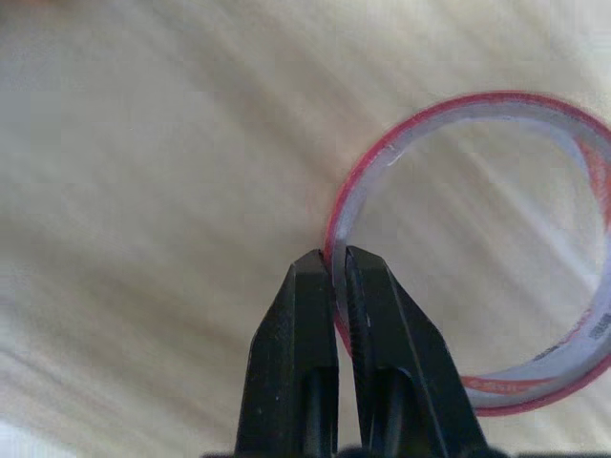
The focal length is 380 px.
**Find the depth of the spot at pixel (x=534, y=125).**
11.4 cm

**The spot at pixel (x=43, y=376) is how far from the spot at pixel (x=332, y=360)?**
8.8 cm

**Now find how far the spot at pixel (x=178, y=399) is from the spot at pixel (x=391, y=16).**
12.9 cm

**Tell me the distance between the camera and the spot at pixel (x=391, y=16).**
10.7 cm

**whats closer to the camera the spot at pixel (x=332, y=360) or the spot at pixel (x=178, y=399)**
the spot at pixel (x=332, y=360)

